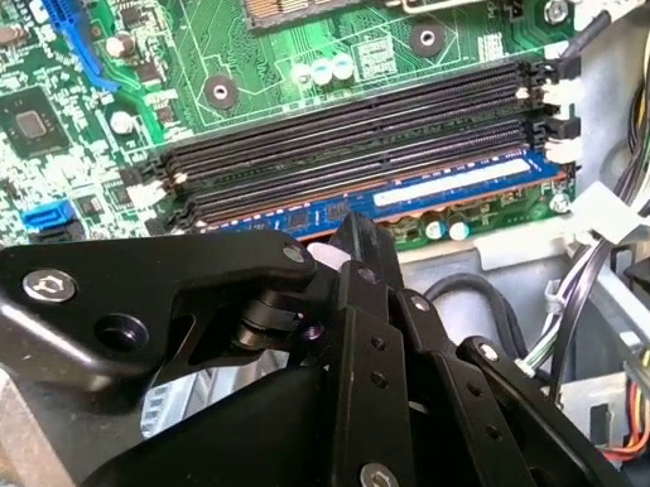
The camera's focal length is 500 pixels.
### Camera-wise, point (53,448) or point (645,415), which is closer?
point (53,448)

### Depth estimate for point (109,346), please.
2.7 inches

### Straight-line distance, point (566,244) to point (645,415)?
3.5 inches

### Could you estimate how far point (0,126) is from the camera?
7.4 inches

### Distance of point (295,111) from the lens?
7.2 inches

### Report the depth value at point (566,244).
8.4 inches

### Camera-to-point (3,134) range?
7.4 inches

